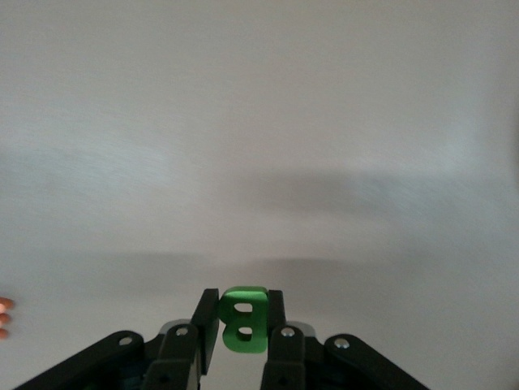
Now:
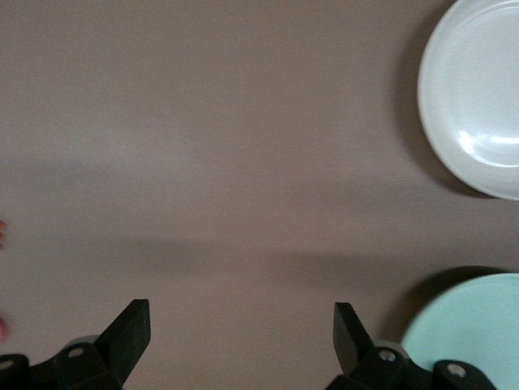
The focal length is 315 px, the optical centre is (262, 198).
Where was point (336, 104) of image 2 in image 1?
[486, 164]
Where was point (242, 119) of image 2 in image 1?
[376, 183]
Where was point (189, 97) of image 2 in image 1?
[310, 155]
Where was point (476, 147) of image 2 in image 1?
out of view
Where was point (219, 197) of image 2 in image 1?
[347, 280]
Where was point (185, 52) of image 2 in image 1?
[305, 98]
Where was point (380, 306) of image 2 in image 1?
out of view
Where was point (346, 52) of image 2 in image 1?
[499, 101]
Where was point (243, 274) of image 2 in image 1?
hidden
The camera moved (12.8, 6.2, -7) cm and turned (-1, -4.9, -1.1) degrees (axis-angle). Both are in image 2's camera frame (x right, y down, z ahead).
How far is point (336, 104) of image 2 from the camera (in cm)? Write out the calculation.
Same point in image 1: (486, 164)
Lens distortion: small
Corrected for the turn = (486, 164) rotated by (1, 4.9, 1.1) degrees = (531, 161)
Disparity in x = 531 - 336 = 195 px
Pixels from centre = 531 - 262 = 269 px
Depth = (focal length · move right - pixels from centre · move ahead) / disparity = (315 · 12.8 - 269 · (-7)) / 195 = (4032 - (-1883)) / 195 = 5915 / 195 = 30.3 cm
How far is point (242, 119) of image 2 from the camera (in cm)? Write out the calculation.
Same point in image 1: (376, 183)
Lens distortion: small
Corrected for the turn = (376, 183) rotated by (1, 4.9, 1.1) degrees = (408, 179)
Disparity in x = 408 - 242 = 166 px
Pixels from centre = 408 - 262 = 146 px
Depth = (focal length · move right - pixels from centre · move ahead) / disparity = (315 · 12.8 - 146 · (-7)) / 166 = (4032 - (-1022)) / 166 = 5054 / 166 = 30.4 cm
